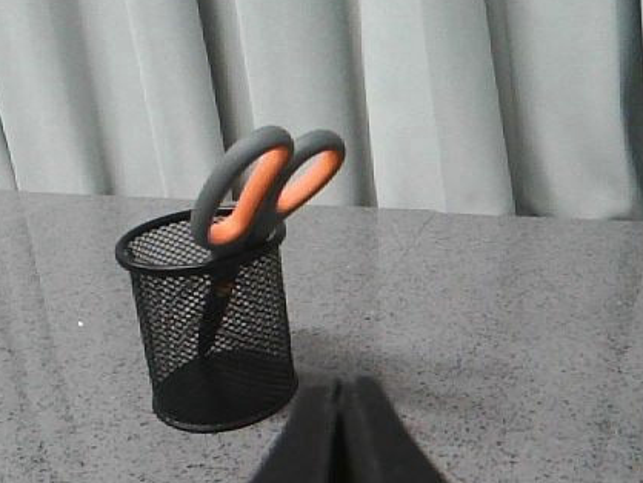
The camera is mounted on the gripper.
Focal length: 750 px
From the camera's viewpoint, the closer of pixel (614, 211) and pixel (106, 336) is pixel (106, 336).
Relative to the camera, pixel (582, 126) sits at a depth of 0.634 m.
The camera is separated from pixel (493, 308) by 0.498 m.
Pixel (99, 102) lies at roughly 0.812 m from the camera.
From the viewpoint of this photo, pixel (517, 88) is 0.646 m away.
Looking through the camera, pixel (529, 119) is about 0.653 m away.
